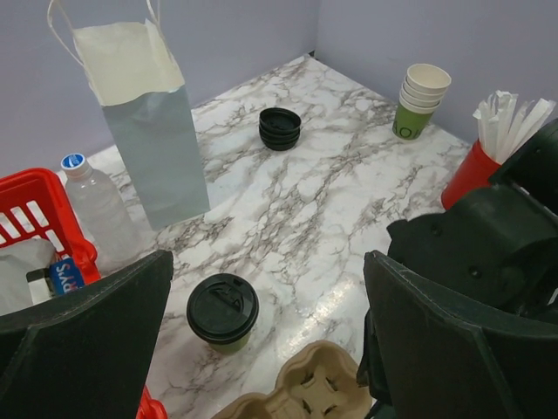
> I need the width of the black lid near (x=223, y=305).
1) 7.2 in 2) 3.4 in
2
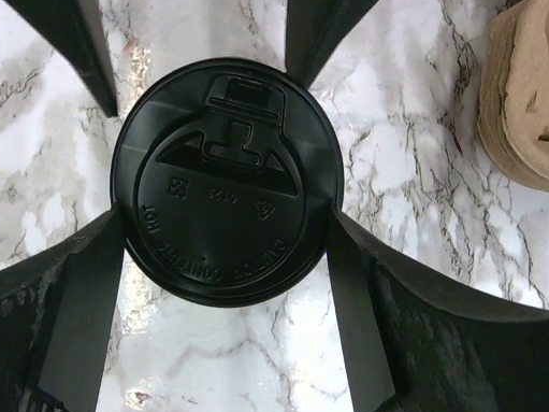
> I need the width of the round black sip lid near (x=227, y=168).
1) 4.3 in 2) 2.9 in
2
